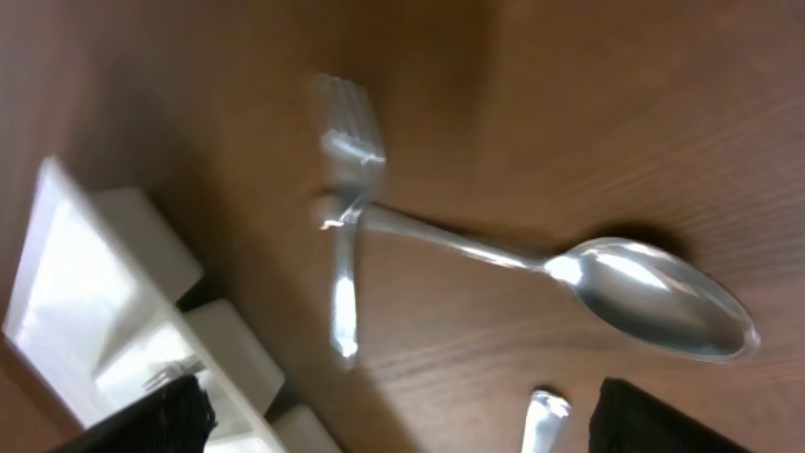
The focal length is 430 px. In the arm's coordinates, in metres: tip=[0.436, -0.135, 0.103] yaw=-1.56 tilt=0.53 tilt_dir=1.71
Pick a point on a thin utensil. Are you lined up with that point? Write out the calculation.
Thin utensil: pixel (351, 142)
Spot straight below the gripper: (532, 217)
Error right in the picture ≈ -0.088 m
Error up in the picture ≈ 0.018 m
Picture right, in the arm's axes = (cos(yaw), sin(yaw)) = (cos(-1.56), sin(-1.56)) = (0.011, -1.000)
Picture up, in the arm's axes = (-sin(yaw), cos(yaw)) = (1.000, 0.011)
Move = error right × picture right + error up × picture up = -0.088 × (0.011, -1.000) + 0.018 × (1.000, 0.011) = (0.017, 0.088) m
Goal = tip + move = (0.436, -0.135) + (0.017, 0.088) = (0.453, -0.047) m
Length of the move = √(0.017² + 0.088²) = 0.090 m
Lined up (within 0.02 m)? 0.090 ≥ 0.02, so no
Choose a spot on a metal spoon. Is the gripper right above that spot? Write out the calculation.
Metal spoon: pixel (633, 282)
Spot straight below the gripper: (532, 217)
Error right in the picture ≈ 0.042 m
Error up in the picture ≈ -0.017 m
Picture right, in the arm's axes = (cos(yaw), sin(yaw)) = (cos(-1.56), sin(-1.56)) = (0.011, -1.000)
Picture up, in the arm's axes = (-sin(yaw), cos(yaw)) = (1.000, 0.011)
Move = error right × picture right + error up × picture up = 0.042 × (0.011, -1.000) + (-0.017) × (1.000, 0.011) = (-0.017, -0.042) m
Goal = tip + move = (0.436, -0.135) + (-0.017, -0.042) = (0.419, -0.177) m
Length of the move = √((-0.017)² + (-0.042)²) = 0.045 m
Lined up (within 0.02 m)? 0.045 ≥ 0.02, so no
